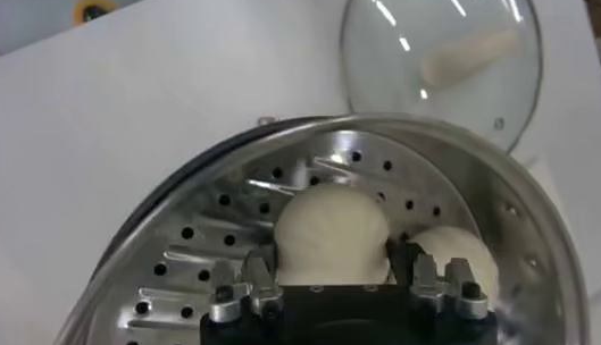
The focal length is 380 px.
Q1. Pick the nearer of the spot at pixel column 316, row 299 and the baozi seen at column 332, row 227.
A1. The spot at pixel column 316, row 299

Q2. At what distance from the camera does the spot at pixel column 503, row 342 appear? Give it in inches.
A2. 10.7 in

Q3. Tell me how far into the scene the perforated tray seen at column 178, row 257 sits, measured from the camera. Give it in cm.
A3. 21.7 cm

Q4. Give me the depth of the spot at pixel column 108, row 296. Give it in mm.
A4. 207 mm

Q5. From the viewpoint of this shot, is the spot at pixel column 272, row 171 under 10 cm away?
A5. No

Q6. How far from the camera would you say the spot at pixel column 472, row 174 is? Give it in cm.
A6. 23.7 cm

